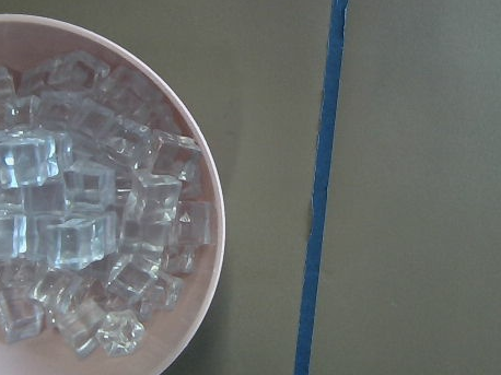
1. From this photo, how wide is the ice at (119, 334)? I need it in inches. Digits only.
0.9
